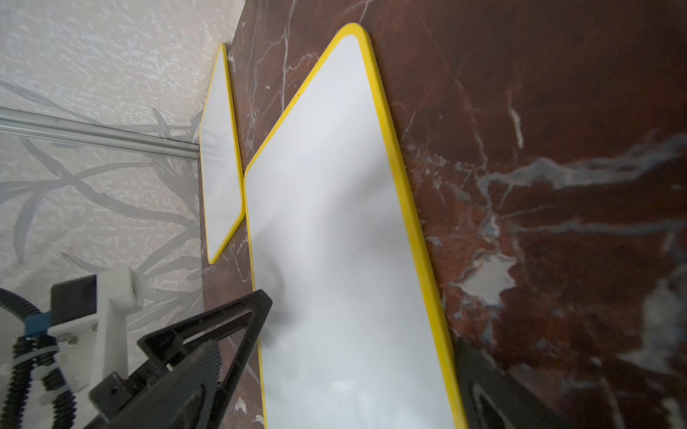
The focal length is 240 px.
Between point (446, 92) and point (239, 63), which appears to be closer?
point (446, 92)

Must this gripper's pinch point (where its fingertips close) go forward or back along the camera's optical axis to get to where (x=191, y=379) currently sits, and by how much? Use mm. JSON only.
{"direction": "back", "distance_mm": 19}

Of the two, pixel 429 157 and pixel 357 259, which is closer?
pixel 429 157

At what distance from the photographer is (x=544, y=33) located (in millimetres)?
79

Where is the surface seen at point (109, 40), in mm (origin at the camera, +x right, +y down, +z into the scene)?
(-349, -253, 372)

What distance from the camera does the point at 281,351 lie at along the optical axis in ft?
0.698

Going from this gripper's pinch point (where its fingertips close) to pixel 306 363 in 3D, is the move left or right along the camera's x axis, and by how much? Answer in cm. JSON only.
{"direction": "left", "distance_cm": 2.3}

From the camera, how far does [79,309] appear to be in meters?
0.168

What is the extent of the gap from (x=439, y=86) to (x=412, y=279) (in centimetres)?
8.2

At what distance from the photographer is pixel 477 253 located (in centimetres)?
9.3

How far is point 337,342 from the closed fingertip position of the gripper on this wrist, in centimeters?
6.2

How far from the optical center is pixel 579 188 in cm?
7.2

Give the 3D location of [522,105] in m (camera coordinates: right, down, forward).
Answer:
(0.065, -0.036, 0.083)

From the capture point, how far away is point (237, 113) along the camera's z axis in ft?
1.113

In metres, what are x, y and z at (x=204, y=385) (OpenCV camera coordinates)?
(-0.046, 0.055, 0.084)

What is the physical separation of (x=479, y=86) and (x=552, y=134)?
0.031 metres

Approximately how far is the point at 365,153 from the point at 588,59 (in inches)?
3.46

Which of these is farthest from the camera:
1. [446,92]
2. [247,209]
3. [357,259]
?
[247,209]

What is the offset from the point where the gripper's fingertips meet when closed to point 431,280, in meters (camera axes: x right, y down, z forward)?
(0.041, -0.024, 0.011)

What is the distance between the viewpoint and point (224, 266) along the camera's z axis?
1.240ft

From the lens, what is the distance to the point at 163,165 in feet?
1.928

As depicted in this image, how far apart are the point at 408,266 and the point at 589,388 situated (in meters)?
0.064

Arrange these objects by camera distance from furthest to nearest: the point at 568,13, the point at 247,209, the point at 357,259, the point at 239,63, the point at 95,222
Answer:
the point at 95,222 > the point at 239,63 > the point at 247,209 > the point at 357,259 > the point at 568,13

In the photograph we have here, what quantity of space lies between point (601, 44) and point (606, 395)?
0.092m

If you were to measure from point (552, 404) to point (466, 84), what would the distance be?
0.108m

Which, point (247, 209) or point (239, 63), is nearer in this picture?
point (247, 209)

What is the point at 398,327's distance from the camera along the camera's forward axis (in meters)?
0.117
